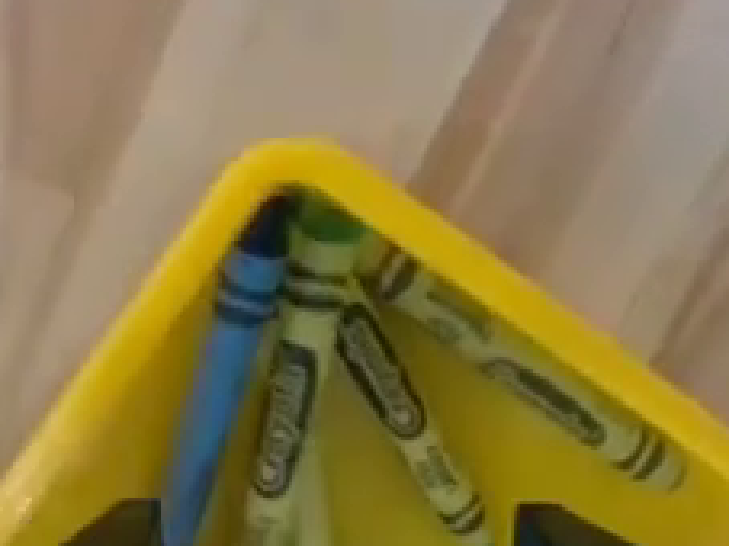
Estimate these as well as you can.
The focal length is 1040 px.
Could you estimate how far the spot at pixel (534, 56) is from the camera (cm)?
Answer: approx. 16.3cm
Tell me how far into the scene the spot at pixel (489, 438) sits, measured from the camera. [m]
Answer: approx. 0.187m
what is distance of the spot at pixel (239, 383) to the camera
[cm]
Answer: approx. 14.9cm
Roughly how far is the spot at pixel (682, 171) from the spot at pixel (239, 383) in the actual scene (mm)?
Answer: approx. 81mm
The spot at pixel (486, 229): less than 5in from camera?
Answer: no
